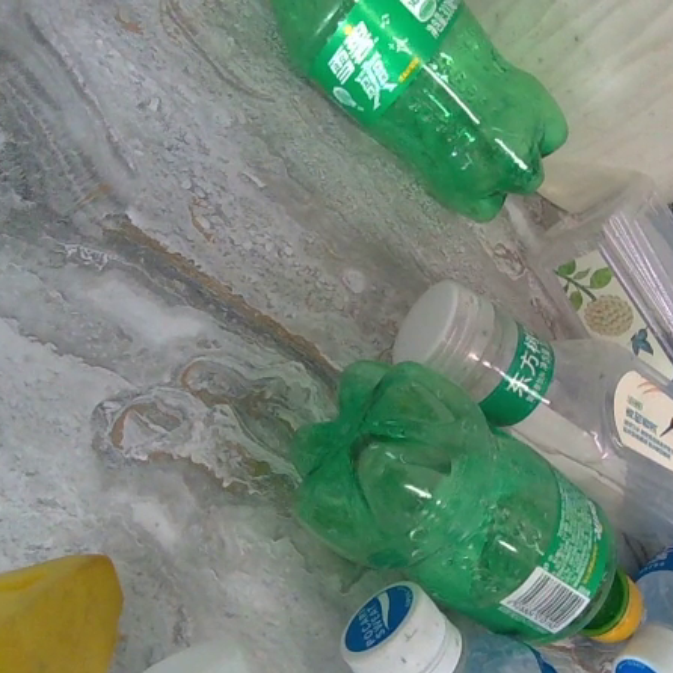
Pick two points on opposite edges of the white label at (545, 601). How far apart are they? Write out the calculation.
Physical span ≈ 1.6 cm
Opposite edges: (532, 621), (559, 581)
Apparent span = √((559 - 532)² + (621 - 581)²) = 48 px
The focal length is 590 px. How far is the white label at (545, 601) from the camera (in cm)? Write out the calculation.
Depth = focal length · physical span / apparent span = 590 · 1.6 / 48 = 19.7 cm
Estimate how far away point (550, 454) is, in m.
0.219
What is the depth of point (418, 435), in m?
0.163
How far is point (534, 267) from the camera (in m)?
0.298
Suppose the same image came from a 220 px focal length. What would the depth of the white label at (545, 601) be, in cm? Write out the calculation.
Depth = focal length · physical span / apparent span = 220 · 1.6 / 48 = 7.3 cm
